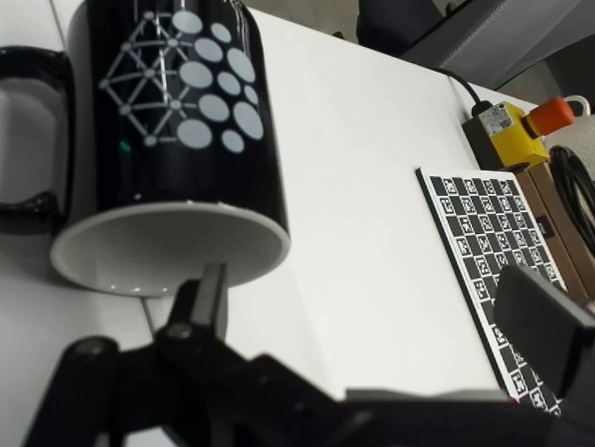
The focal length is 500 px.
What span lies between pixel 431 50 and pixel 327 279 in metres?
0.606

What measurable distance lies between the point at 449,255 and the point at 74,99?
14.00 inches

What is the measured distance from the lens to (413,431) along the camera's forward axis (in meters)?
0.086

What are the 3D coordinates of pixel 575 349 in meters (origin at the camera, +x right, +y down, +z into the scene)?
(0.069, 0.031, 0.128)

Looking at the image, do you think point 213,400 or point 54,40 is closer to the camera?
point 213,400

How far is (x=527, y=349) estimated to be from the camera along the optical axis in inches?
5.80

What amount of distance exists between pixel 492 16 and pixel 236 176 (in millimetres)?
739

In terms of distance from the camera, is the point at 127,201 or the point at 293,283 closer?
the point at 127,201

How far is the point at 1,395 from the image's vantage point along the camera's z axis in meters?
0.155

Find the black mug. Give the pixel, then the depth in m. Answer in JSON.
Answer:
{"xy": [181, 175], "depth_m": 0.140}

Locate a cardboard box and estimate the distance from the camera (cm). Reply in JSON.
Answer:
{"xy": [558, 243], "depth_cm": 66.6}

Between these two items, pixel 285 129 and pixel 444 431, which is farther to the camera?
pixel 285 129

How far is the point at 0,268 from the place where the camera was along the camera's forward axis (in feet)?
0.556

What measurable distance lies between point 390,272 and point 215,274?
0.764ft

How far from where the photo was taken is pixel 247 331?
241 millimetres

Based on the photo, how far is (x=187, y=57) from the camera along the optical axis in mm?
157

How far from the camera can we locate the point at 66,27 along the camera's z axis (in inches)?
8.97

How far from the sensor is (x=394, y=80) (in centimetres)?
50.1

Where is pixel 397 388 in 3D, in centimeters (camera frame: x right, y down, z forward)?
(6.2, 10.3, 31.2)
